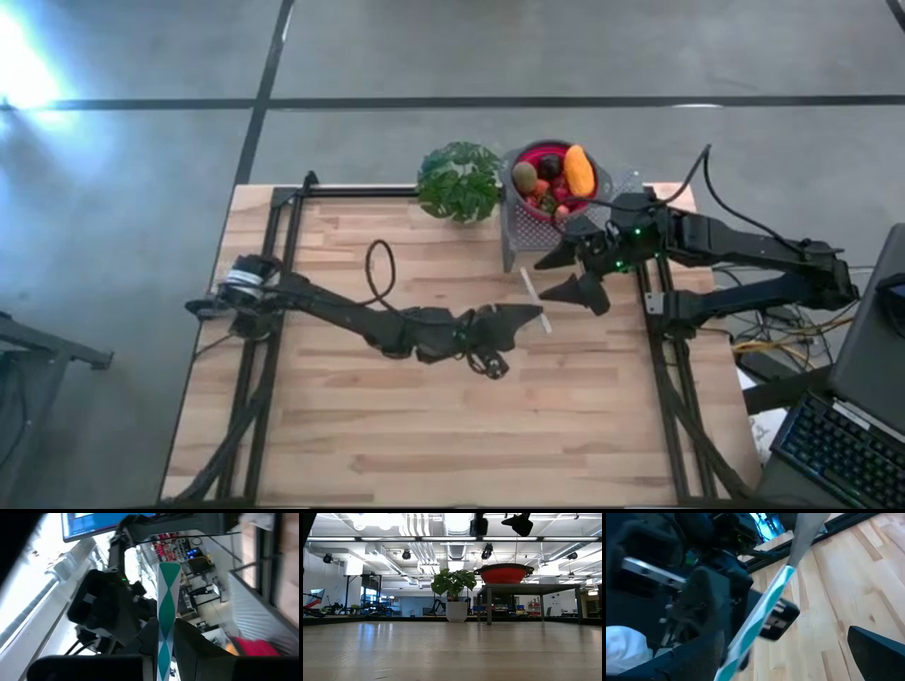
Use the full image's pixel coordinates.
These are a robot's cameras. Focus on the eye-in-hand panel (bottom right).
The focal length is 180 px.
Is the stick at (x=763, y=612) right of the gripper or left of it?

left

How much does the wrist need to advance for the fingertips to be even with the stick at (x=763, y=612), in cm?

about 0.6 cm

